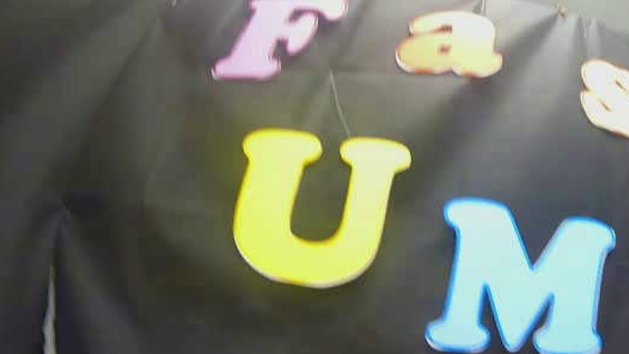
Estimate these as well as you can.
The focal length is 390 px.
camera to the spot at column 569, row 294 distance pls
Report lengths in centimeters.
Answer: Approximately 55.7 centimeters
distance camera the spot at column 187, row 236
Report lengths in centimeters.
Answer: Approximately 73.5 centimeters
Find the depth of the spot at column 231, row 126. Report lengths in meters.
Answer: Approximately 0.812 meters
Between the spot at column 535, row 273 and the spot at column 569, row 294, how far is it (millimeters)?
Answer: Approximately 84 millimeters
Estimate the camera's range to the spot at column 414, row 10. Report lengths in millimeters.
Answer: Approximately 890 millimeters
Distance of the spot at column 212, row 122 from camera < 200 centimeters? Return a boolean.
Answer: True
